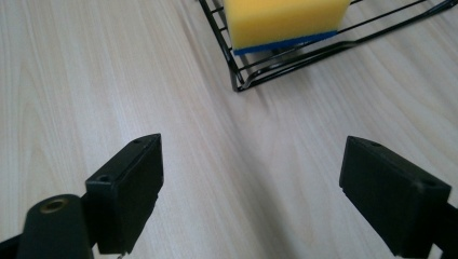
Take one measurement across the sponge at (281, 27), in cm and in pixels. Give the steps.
True size: about 6.7 cm
Opposite edges: (228, 27), (337, 27)
Size in the image = 337 - 228 = 109 px
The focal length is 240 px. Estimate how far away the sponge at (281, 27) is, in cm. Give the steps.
Depth = focal length * true size / size in the image = 240 * 6.7 / 109 = 14.8 cm
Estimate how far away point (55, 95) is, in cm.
20.4
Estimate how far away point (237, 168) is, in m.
0.17
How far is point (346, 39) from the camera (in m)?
0.20
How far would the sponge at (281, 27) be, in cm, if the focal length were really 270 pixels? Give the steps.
Depth = focal length * true size / size in the image = 270 * 6.7 / 109 = 16.6 cm
